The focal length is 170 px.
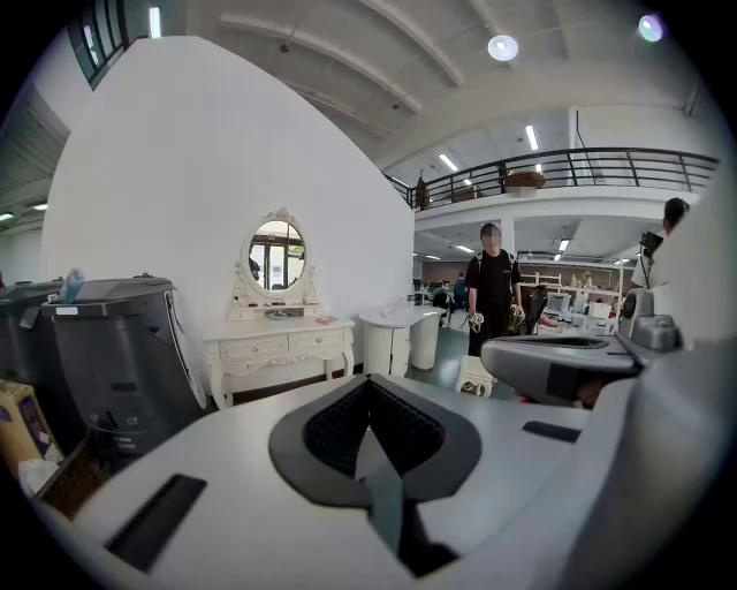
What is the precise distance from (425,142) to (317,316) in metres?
5.32

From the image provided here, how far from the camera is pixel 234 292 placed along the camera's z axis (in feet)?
3.53

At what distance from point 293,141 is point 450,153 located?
509.9 cm

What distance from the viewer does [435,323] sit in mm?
1931

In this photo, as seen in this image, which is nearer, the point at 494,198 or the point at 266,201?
the point at 266,201

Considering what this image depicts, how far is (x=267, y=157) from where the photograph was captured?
1063mm

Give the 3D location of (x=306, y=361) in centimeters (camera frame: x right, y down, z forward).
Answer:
(-57.9, 65.6, 154.1)

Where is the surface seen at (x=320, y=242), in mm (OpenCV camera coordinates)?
(-414, -443, 1470)

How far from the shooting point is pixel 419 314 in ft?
5.83

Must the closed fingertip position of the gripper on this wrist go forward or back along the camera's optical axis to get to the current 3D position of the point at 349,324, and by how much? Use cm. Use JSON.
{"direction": "forward", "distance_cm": 114.8}

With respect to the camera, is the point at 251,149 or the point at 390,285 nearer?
the point at 251,149

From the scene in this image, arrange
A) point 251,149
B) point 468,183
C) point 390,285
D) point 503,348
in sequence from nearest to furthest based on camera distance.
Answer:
point 503,348
point 251,149
point 390,285
point 468,183

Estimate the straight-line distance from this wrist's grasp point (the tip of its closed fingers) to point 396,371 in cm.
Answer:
147.2

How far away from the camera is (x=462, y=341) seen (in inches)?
117.12

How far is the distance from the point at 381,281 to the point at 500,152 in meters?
5.21

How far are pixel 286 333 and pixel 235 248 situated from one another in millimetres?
726

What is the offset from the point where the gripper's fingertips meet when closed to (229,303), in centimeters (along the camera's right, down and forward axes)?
(-100.2, 2.7, 94.9)

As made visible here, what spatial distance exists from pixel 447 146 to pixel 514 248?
369.3 centimetres

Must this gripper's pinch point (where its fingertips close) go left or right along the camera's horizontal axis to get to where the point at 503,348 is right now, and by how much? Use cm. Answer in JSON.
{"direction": "right", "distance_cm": 6.6}

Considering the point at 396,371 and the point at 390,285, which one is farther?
the point at 390,285

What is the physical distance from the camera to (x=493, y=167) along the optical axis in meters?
3.27

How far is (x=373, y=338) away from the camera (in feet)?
4.70

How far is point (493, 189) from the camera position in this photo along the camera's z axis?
3.44m

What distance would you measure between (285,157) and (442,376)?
272.7cm

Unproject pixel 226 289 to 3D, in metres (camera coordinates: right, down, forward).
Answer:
(-1.006, -0.020, 1.037)

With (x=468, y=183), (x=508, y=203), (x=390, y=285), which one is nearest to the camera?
(x=390, y=285)

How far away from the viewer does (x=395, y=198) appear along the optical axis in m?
2.05
